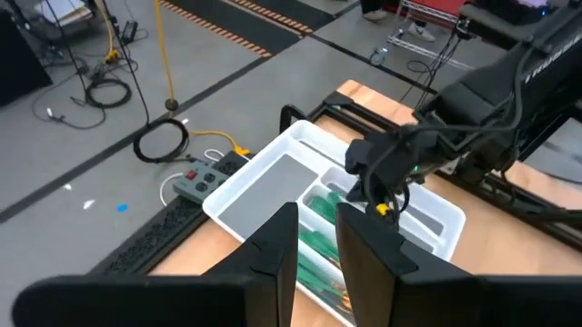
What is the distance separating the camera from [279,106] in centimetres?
205.1

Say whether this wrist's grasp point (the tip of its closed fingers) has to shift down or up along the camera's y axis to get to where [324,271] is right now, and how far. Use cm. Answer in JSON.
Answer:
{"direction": "down", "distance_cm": 15.5}

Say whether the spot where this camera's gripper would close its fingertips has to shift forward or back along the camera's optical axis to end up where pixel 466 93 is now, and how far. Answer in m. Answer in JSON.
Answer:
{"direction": "forward", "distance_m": 0.249}

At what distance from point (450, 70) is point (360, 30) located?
93.4 cm

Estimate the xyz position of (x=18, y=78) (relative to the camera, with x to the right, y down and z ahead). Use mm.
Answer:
(-1706, -547, 1812)

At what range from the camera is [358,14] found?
3107 millimetres

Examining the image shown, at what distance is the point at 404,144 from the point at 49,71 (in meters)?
2.615

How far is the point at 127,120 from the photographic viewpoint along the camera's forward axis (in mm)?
1845

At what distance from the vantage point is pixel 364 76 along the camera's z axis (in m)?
2.391

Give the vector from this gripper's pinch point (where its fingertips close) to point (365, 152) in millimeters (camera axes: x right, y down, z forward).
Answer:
(95, -40, 323)

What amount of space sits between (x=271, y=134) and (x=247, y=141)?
6.19 inches

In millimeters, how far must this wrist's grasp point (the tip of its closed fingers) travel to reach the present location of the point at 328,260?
416

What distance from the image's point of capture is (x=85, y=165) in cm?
160.1

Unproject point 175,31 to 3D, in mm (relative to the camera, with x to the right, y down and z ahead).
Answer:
(-1036, -1187, 2564)

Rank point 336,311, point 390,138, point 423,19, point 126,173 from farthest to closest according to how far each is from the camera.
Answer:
point 423,19, point 126,173, point 336,311, point 390,138

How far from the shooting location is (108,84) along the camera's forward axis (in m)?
2.034

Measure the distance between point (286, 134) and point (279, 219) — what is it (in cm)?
54.6

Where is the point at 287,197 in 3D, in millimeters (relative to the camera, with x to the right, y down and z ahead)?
(-11, 61, 579)

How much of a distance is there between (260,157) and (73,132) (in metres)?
1.713

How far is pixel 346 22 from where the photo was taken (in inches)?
117.20

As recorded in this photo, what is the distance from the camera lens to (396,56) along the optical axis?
8.666 ft

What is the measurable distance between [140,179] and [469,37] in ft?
5.341

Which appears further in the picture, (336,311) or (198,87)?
(198,87)

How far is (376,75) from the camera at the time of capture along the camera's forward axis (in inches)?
95.19

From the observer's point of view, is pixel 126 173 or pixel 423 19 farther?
pixel 423 19

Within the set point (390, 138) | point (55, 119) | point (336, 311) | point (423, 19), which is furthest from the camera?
point (423, 19)
